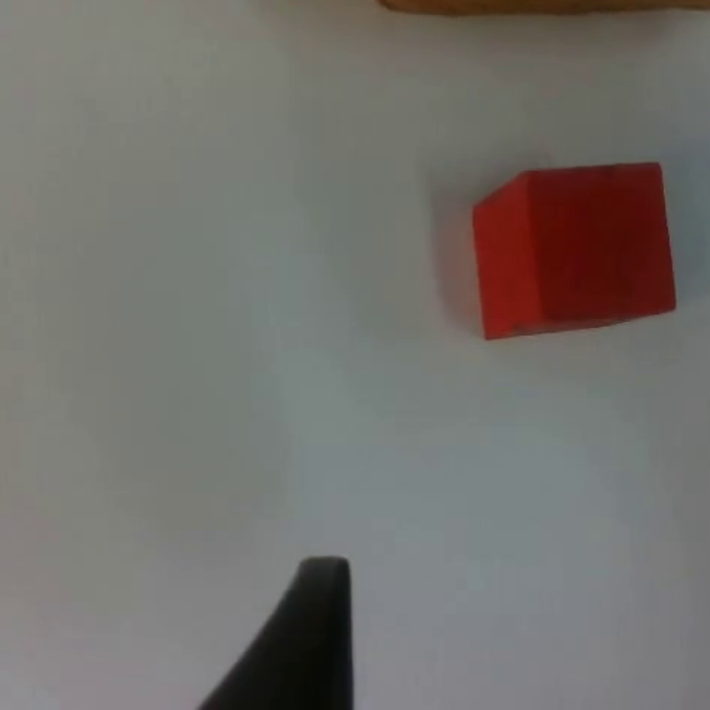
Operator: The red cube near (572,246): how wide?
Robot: It measures about 0.06 m.
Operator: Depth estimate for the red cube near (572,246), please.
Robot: The depth is 0.29 m.
